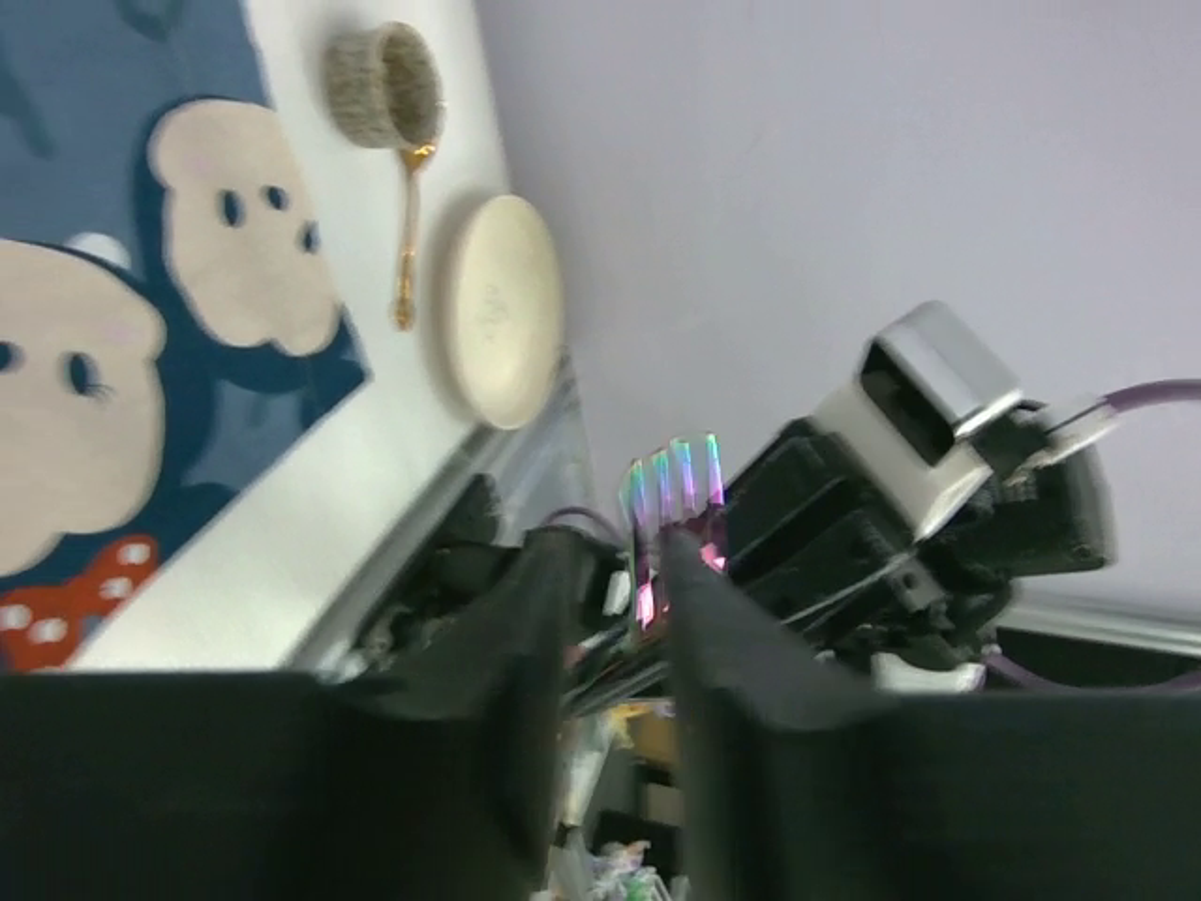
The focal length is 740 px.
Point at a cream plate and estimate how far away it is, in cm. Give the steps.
Pixel: (500, 312)
Edge pixels: (503, 194), (503, 428)
Size in pixels = 428 − 194 = 234 px
Physical size ≈ 20.0 cm
Depth = focal length × physical size / size in pixels = 740 × 20.0 / 234 = 63.2 cm
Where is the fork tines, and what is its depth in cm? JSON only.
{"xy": [674, 483], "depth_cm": 15.3}
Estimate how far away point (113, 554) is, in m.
0.334
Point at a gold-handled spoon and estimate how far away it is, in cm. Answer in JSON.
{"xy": [406, 237], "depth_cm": 52.5}
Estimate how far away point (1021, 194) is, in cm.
59.2
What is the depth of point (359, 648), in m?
0.513
